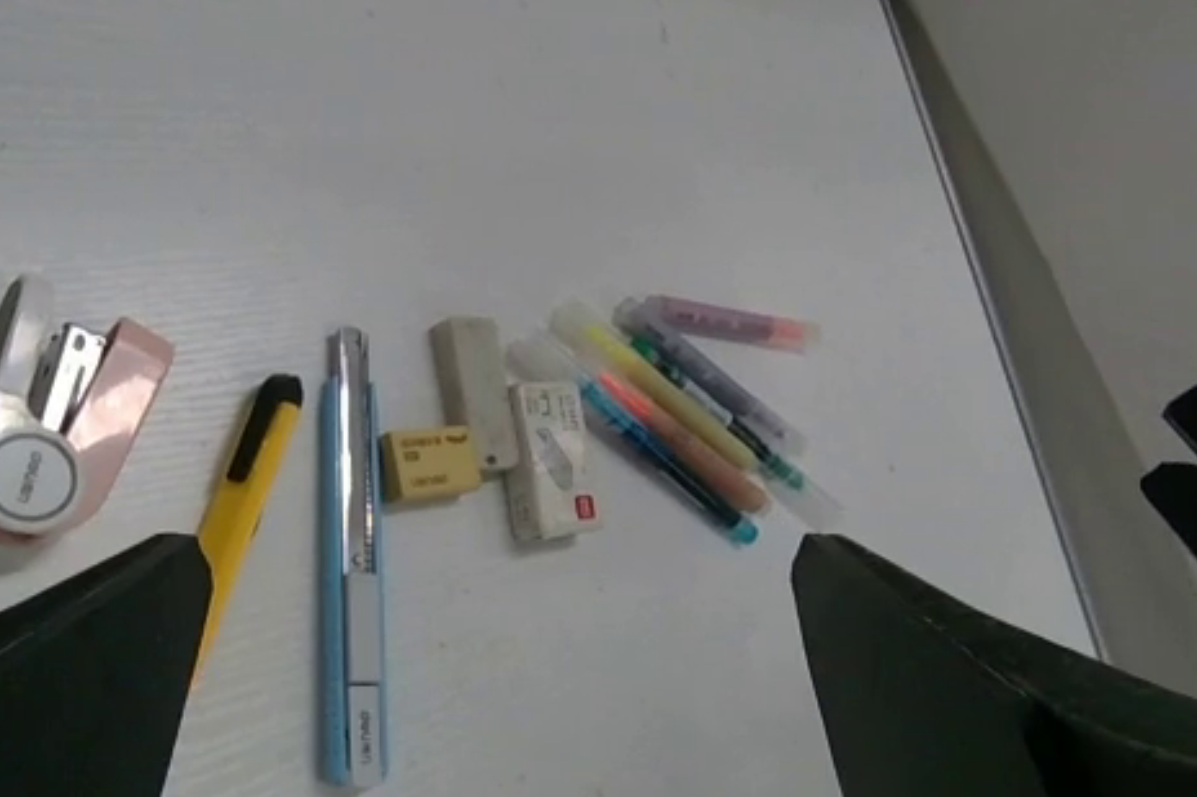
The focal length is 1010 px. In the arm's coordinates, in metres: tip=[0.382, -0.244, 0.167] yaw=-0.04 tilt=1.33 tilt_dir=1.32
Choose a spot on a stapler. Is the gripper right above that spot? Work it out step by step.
Stapler: pixel (52, 434)
Where the gripper would land: (136, 677)
Offset right in the picture ≈ -0.036 m
Offset up in the picture ≈ 0.051 m
Picture right, in the arm's axes = (cos(yaw), sin(yaw)) = (cos(-0.04), sin(-0.04)) = (0.999, -0.040)
Picture up, in the arm's axes = (-sin(yaw), cos(yaw)) = (0.040, 0.999)
Move = offset right × picture right + offset up × picture up = -0.036 × (0.999, -0.040) + 0.051 × (0.040, 0.999) = (-0.034, 0.052) m
Target = tip + move = (0.382, -0.244) + (-0.034, 0.052) = (0.348, -0.192) m
Length of the move = √((-0.034)² + 0.052²) = 0.062 m
Lined up (within 0.02 m)? 0.062 ≥ 0.02, so no
